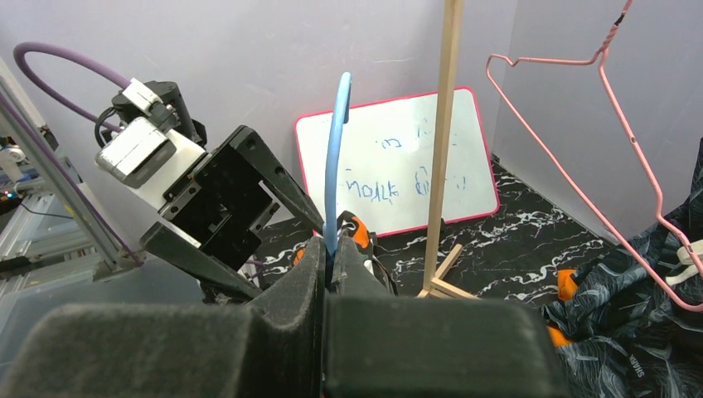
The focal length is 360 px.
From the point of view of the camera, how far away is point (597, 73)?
0.715 m

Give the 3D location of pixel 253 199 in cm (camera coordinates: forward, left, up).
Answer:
(32.7, 9.0, 0.3)

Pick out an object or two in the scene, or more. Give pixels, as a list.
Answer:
- thin light-blue wire hanger [334, 149]

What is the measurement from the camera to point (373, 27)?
762 millimetres

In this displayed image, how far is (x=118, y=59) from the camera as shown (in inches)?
25.26

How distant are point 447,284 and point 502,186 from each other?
41.3 cm

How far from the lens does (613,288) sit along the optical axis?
52.5cm

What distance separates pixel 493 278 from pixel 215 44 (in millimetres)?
707

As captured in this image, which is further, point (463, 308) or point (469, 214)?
point (469, 214)

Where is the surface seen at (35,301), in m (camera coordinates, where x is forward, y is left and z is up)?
(0.767, 0.684, -0.213)

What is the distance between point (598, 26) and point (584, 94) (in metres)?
0.132

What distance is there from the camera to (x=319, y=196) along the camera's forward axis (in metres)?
0.791

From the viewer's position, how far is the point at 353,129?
0.805 meters

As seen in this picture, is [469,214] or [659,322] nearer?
[659,322]

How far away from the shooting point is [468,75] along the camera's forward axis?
90.7cm

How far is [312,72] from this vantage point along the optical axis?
77.3 centimetres

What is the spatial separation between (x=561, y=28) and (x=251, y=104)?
681 millimetres
